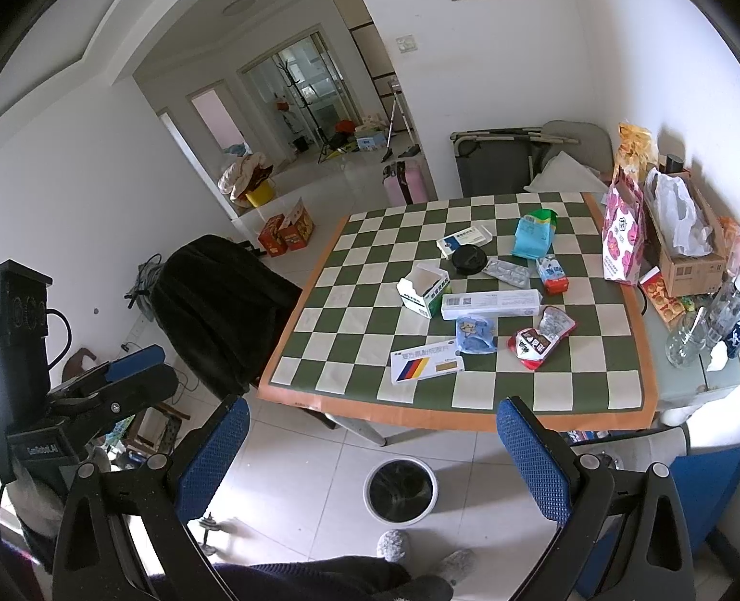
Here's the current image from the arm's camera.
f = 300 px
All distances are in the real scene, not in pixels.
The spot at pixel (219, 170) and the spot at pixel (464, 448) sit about 4127 mm from each other.
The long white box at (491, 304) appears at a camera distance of 585 mm.
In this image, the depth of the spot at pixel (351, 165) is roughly 3533 mm.
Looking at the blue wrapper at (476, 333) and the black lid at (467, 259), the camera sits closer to the blue wrapper.
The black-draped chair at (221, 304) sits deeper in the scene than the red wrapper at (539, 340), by 622 mm.
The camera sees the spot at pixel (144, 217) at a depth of 2072 mm.
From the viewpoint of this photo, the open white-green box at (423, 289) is 626 mm away.
